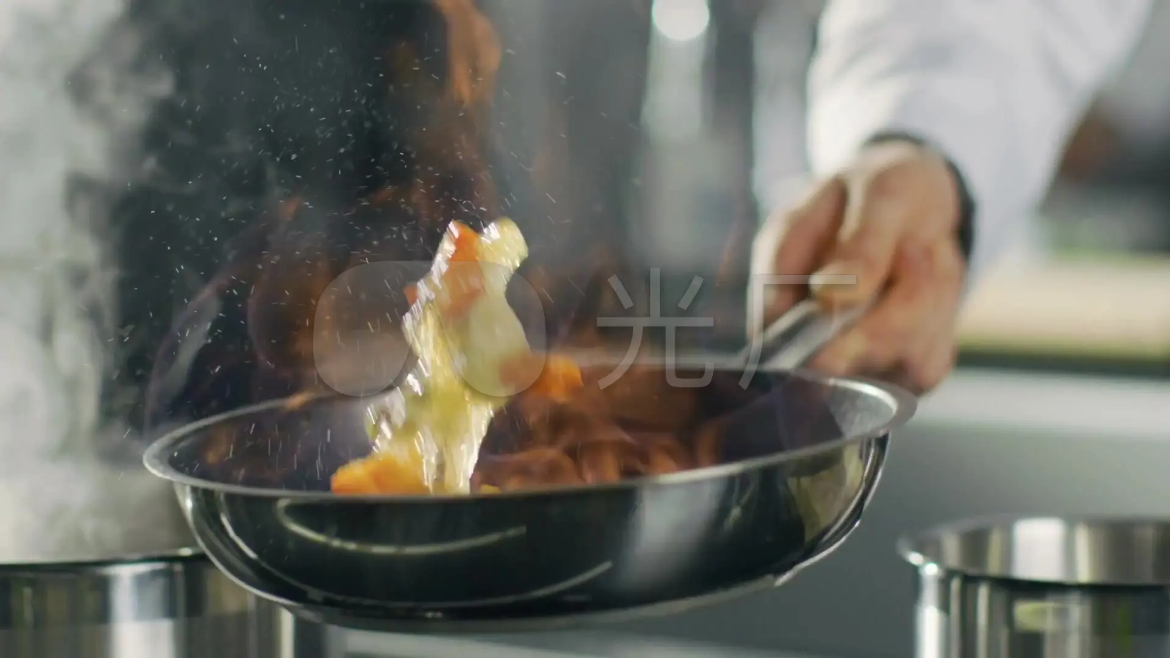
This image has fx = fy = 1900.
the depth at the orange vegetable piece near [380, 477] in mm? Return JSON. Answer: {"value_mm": 701}
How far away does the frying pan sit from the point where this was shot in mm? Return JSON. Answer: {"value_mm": 591}
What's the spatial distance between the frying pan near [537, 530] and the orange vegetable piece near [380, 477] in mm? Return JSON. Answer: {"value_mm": 126}
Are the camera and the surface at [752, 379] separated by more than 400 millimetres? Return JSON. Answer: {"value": true}
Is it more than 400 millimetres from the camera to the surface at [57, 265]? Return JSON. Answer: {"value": true}
